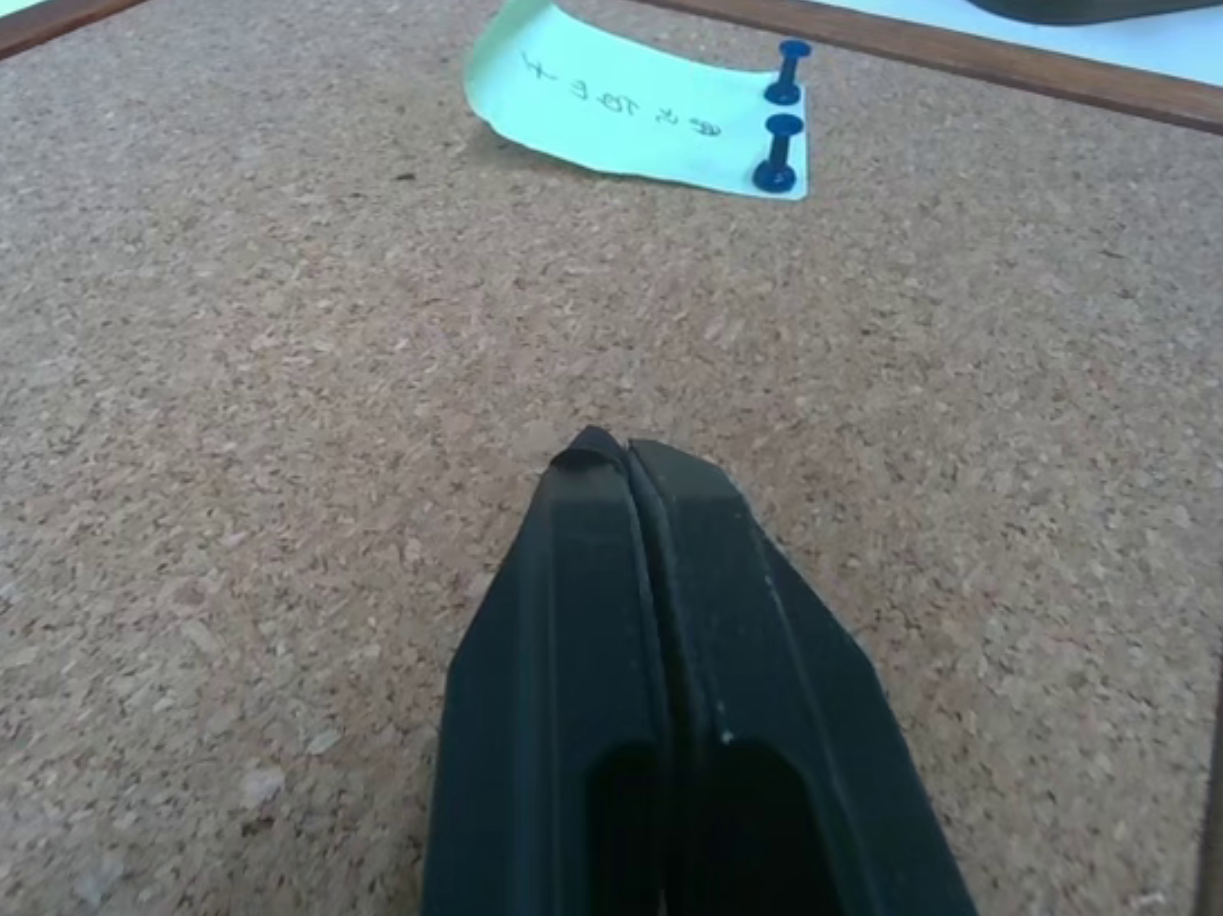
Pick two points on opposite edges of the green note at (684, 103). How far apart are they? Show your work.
Real size ~ 7.6 cm
Edges: (488, 24), (809, 153)
Size in pixels = sqrt((809 - 488)**2 + (153 - 24)**2) = 346 px
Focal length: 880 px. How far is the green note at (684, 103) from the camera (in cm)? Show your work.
Distance from the camera = focal length * real size / size in pixels = 880 * 7.6 / 346 = 19.3 cm
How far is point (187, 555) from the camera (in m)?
0.116
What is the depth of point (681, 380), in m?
0.140
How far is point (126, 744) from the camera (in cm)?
9.8
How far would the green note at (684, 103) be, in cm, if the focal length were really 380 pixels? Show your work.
Distance from the camera = focal length * real size / size in pixels = 380 * 7.6 / 346 = 8.3 cm
